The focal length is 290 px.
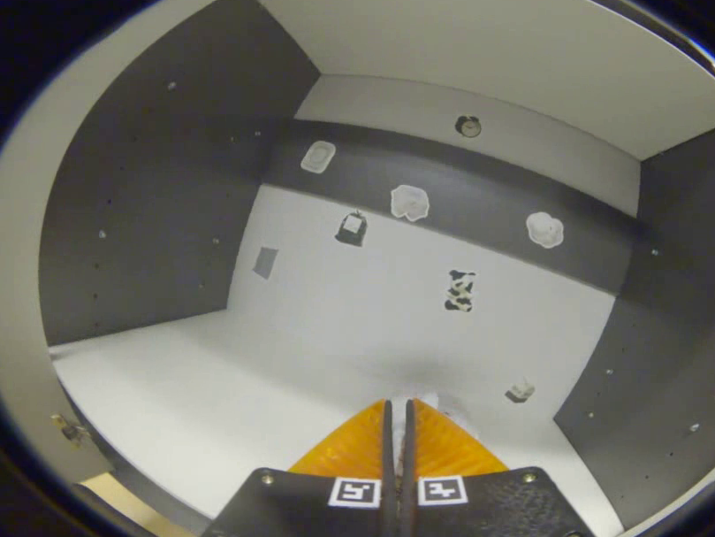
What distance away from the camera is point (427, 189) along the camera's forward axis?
0.319 m

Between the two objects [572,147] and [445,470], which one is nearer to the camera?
[445,470]

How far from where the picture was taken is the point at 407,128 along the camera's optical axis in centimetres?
32.3

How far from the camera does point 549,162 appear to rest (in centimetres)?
27.2

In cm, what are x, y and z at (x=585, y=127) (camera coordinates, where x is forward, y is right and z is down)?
(24.6, 29.8, -23.0)

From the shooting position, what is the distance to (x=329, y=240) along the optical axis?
0.359 metres

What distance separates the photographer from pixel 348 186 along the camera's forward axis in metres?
0.347

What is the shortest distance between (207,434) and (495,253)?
344 millimetres

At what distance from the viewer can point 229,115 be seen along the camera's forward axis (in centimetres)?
25.2

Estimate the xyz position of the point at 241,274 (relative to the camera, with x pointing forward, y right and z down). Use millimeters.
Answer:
(388, -169, 8)

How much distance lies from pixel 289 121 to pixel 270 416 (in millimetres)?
408

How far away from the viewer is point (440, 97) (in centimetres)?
30.8

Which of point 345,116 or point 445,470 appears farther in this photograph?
point 345,116

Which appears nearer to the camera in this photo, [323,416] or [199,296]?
[323,416]

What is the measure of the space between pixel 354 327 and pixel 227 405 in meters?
0.198

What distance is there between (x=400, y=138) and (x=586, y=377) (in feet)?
1.370

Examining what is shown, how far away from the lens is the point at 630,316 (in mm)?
198

